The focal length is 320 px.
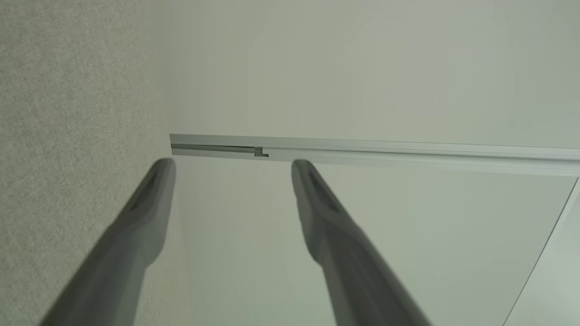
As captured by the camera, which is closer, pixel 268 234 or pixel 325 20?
pixel 325 20

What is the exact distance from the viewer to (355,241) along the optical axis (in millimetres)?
78

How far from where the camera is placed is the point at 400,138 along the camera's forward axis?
77.1 centimetres

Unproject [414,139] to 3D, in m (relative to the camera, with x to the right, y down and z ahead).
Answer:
(0.286, -0.055, 0.774)

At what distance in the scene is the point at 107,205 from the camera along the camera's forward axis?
0.230 metres

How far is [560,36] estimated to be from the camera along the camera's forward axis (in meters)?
0.666

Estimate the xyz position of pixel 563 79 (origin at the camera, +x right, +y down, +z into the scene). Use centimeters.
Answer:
(57.2, -17.6, 71.2)

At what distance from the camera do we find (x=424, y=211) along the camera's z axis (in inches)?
34.49

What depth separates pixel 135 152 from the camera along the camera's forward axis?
11.06 inches

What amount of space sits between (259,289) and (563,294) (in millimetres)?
853

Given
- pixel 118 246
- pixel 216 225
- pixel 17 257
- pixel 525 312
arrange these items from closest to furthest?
pixel 118 246, pixel 17 257, pixel 216 225, pixel 525 312

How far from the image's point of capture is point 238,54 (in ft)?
2.128

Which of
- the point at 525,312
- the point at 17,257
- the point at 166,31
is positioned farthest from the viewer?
the point at 525,312

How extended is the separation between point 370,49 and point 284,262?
639 mm

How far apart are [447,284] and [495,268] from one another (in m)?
0.137

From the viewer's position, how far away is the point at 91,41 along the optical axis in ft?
0.648

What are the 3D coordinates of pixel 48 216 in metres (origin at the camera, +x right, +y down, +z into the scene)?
(-0.139, 0.032, 0.164)

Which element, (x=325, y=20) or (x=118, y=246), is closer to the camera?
(x=118, y=246)

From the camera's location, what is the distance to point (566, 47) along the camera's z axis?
67.9 cm

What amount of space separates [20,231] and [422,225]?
0.905 metres

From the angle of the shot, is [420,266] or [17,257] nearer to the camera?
[17,257]

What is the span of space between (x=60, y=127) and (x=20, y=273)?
0.276ft

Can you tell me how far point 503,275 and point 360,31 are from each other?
0.830m
